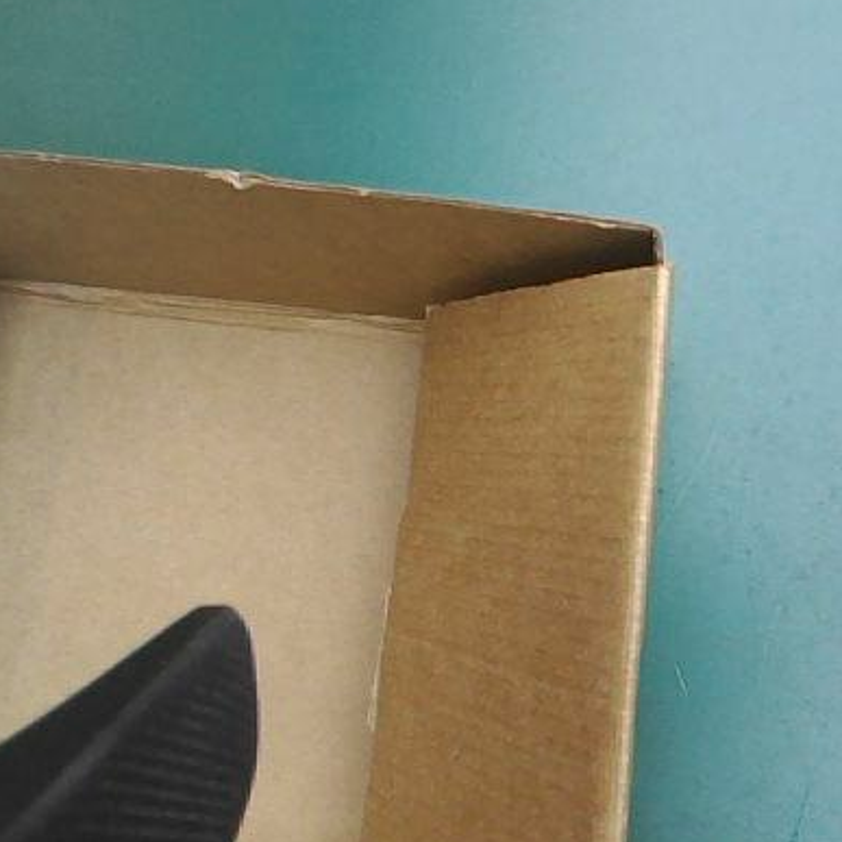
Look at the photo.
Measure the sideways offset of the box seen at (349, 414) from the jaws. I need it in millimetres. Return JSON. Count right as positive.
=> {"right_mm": -71}
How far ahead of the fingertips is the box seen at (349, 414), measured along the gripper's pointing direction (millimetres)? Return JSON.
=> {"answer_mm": 211}
